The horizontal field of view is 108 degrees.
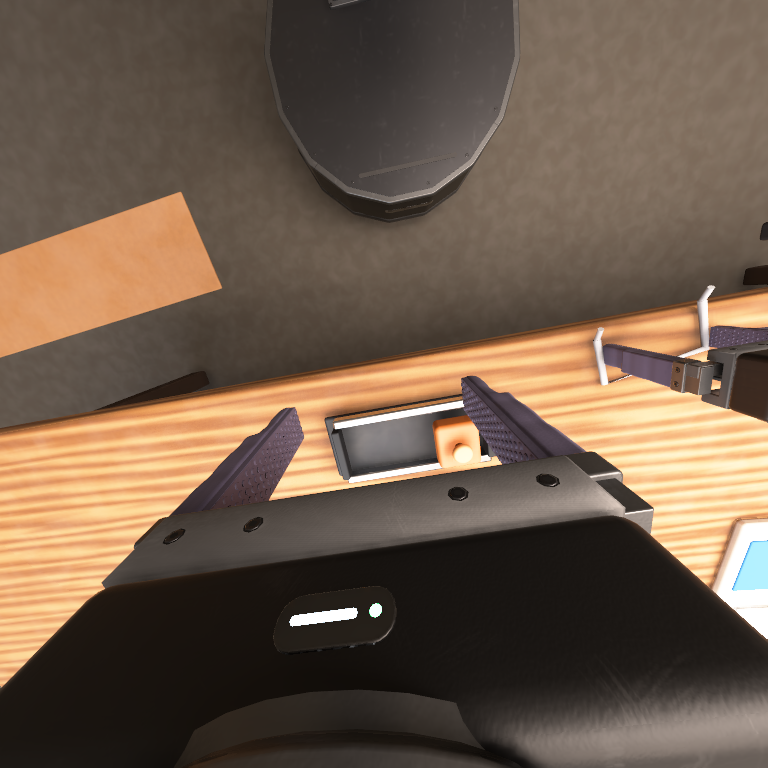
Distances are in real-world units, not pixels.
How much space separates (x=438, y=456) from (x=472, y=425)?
55 mm

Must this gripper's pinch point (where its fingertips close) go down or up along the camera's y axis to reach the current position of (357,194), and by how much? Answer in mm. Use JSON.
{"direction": "up", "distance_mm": 510}

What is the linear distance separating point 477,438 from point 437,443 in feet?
0.149

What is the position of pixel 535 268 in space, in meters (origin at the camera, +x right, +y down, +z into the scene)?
(0.549, -0.419, 0.995)

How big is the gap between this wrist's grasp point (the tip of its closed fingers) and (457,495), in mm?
123

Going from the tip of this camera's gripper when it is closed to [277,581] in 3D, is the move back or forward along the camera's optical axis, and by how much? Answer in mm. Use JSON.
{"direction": "back", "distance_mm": 134}

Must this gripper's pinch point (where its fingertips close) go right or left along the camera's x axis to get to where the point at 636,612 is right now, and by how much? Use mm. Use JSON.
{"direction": "right", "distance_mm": 37}

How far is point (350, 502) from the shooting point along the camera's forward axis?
0.069 metres

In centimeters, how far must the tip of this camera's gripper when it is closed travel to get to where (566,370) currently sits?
28.5

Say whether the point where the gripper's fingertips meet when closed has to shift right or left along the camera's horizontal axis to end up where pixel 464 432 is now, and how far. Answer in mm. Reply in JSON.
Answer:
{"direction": "right", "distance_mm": 94}

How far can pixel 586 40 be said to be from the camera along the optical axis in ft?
2.659

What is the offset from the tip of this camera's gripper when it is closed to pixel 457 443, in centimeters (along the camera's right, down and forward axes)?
(8.7, 5.1, 12.9)

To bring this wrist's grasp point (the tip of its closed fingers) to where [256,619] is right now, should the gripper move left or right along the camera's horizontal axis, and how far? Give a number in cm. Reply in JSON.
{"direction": "left", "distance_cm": 1.8}

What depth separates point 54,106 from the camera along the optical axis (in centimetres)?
86.2

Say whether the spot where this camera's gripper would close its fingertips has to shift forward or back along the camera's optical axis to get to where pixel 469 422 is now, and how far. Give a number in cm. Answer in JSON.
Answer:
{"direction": "forward", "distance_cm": 12.5}

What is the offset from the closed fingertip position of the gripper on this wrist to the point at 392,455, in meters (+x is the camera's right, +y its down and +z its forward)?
(0.014, 0.080, 0.184)

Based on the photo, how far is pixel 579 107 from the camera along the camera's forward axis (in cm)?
85.7

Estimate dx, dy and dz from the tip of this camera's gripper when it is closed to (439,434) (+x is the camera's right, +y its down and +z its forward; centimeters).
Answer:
(6.6, 4.1, 12.6)

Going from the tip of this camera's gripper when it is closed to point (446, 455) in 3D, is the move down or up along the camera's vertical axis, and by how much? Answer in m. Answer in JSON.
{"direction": "down", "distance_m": 0.066}

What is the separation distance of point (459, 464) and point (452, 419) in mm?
54
